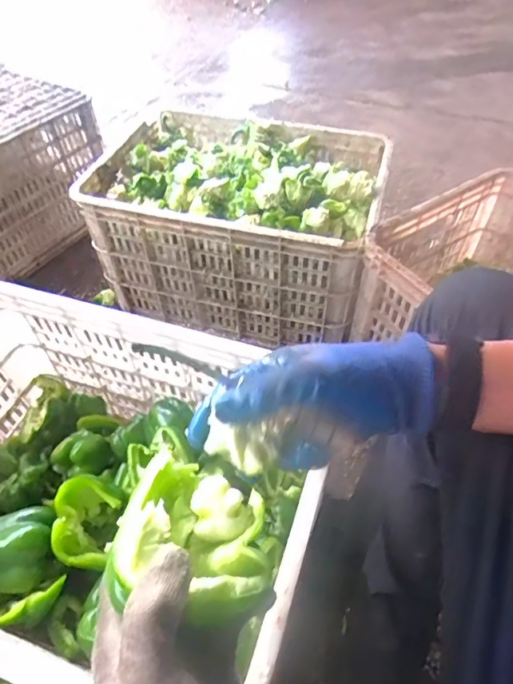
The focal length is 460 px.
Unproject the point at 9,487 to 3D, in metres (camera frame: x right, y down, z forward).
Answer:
(-0.332, 0.195, 0.622)

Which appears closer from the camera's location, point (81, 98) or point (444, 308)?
point (444, 308)

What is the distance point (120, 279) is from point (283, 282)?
331 millimetres

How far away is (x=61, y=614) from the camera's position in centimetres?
51.7

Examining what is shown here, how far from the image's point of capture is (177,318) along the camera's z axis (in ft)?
3.02

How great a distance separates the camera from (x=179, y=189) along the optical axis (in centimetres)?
79.8

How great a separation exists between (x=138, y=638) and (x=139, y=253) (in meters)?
0.69

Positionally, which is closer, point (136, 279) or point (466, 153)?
point (136, 279)

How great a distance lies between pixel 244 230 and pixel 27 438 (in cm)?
43.6

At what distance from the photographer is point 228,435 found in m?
0.31

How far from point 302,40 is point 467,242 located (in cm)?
100.9

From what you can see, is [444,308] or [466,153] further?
[466,153]

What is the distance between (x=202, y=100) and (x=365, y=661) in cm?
152.0

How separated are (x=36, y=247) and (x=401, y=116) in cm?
99.3

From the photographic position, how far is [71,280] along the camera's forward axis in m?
1.17

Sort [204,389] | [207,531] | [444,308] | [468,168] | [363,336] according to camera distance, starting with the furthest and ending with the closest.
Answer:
[468,168]
[363,336]
[204,389]
[444,308]
[207,531]

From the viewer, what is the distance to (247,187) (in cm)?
73.9

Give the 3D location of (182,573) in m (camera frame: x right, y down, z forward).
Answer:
(-0.037, 0.117, 0.235)

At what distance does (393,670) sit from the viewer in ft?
1.54

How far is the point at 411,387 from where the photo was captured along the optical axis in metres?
0.31

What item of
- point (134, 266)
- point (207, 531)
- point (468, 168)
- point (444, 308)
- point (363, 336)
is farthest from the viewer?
point (468, 168)

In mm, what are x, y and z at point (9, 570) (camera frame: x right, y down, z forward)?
(-273, 253, 511)

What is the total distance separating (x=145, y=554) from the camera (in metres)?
0.26
